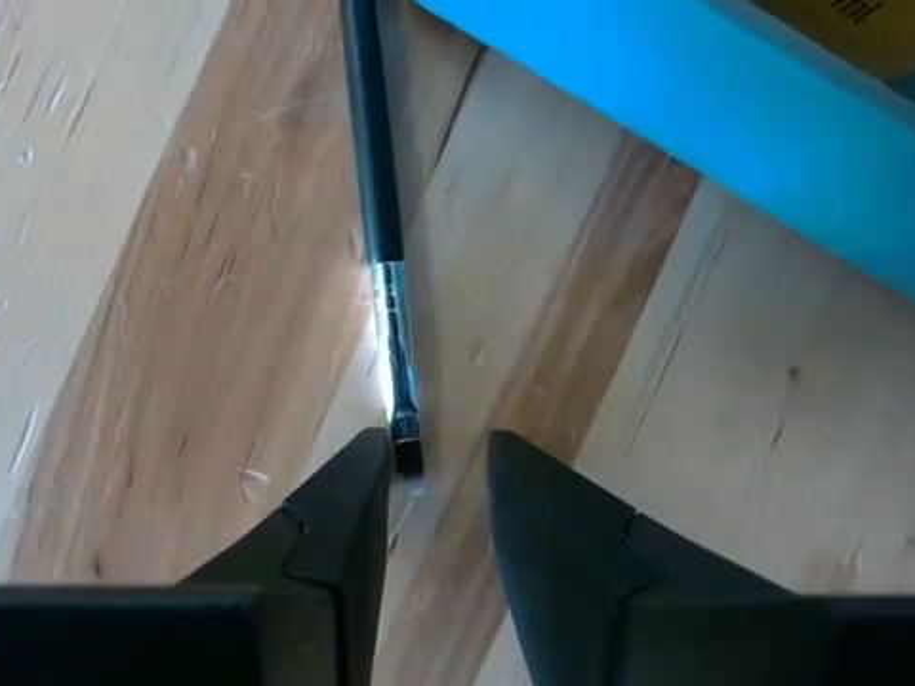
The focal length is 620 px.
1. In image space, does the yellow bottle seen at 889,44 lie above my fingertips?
yes
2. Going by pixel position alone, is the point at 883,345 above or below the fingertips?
above
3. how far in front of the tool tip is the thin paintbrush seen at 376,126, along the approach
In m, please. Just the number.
0.008
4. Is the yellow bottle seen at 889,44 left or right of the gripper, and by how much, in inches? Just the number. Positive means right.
+2.5
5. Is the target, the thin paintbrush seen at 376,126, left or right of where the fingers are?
left
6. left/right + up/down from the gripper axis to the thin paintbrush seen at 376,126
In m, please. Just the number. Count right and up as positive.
(-0.010, +0.055)
